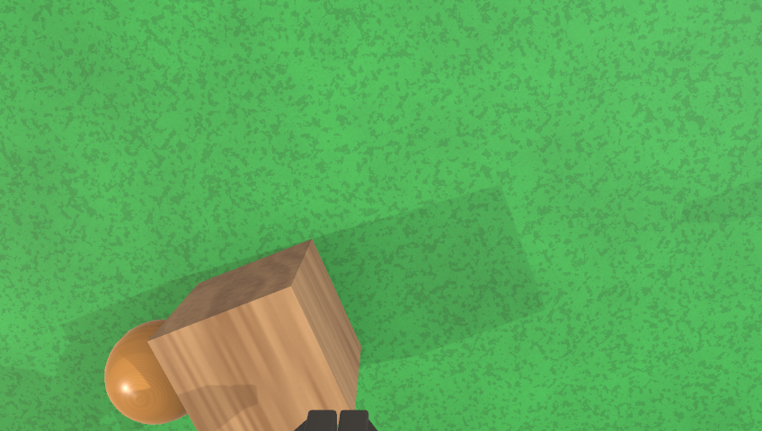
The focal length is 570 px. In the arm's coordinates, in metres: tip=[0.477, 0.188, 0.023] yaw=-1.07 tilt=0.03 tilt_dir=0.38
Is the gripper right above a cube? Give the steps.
Cube: pixel (261, 346)
Spot straight below the gripper: (356, 295)
Error right in the picture ≈ -0.028 m
Error up in the picture ≈ 0.004 m
Picture right, in the arm's axes = (cos(yaw), sin(yaw)) = (cos(-1.07), sin(-1.07)) = (0.480, -0.877)
Picture up, in the arm's axes = (-sin(yaw), cos(yaw)) = (0.877, 0.480)
Move = error right × picture right + error up × picture up = -0.028 × (0.480, -0.877) + 0.004 × (0.877, 0.480) = (-0.010, 0.026) m
Target = tip + move = (0.477, 0.188) + (-0.010, 0.026) = (0.467, 0.214) m
Distance to move = √((-0.010)² + 0.026²) = 0.028 m
Lined up (within 0.02 m)? 0.028 ≥ 0.02, so no
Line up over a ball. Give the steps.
Ball: pixel (141, 379)
Spot straight below the gripper: (356, 295)
Error right in the picture ≈ -0.076 m
Error up in the picture ≈ -0.016 m
Picture right, in the arm's axes = (cos(yaw), sin(yaw)) = (cos(-1.07), sin(-1.07)) = (0.480, -0.877)
Picture up, in the arm's axes = (-sin(yaw), cos(yaw)) = (0.877, 0.480)
Move = error right × picture right + error up × picture up = -0.076 × (0.480, -0.877) + (-0.016) × (0.877, 0.480) = (-0.051, 0.059) m
Target = tip + move = (0.477, 0.188) + (-0.051, 0.059) = (0.426, 0.247) m
Distance to move = √((-0.051)² + 0.059²) = 0.078 m
Lined up before the move (within 0.02 m)? 0.078 ≥ 0.02, so no
